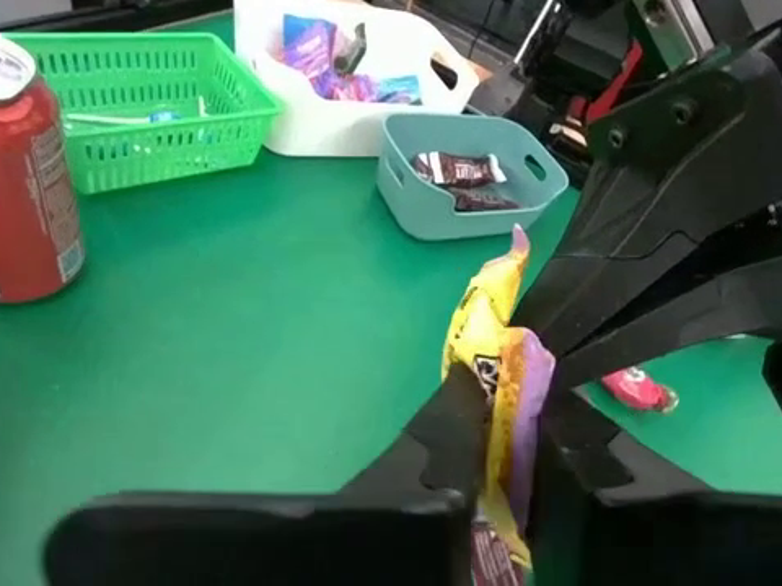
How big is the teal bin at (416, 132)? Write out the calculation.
True span ≈ 16.3 cm
Edge pixels: (377, 177), (566, 177)
Span in the image = 566 - 377 = 189 px
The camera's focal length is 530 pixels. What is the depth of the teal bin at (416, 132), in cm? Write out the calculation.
Distance from the camera = focal length × true span / span in the image = 530 × 16.3 / 189 = 45.7 cm
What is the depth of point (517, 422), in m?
0.083
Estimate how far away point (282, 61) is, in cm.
45.4
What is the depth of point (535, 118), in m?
0.554
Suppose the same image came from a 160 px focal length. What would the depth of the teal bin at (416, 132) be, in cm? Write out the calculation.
Distance from the camera = focal length × true span / span in the image = 160 × 16.3 / 189 = 13.8 cm
